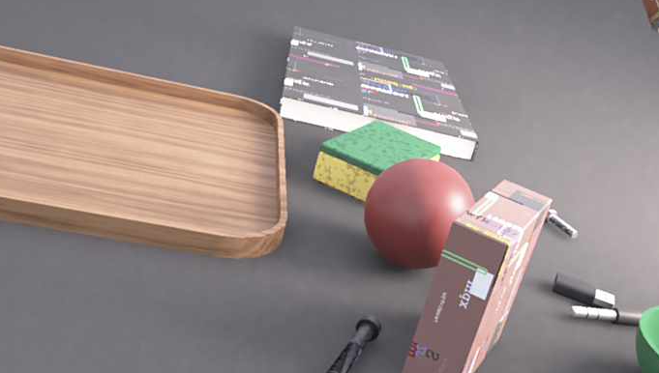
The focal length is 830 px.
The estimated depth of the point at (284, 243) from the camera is 49.5 cm.
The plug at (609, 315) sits 49.6 cm from the camera.
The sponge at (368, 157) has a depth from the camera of 57.7 cm.
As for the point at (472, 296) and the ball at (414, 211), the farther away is the ball at (414, 211).
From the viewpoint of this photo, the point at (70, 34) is 75.9 cm away.
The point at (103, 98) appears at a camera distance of 62.9 cm.
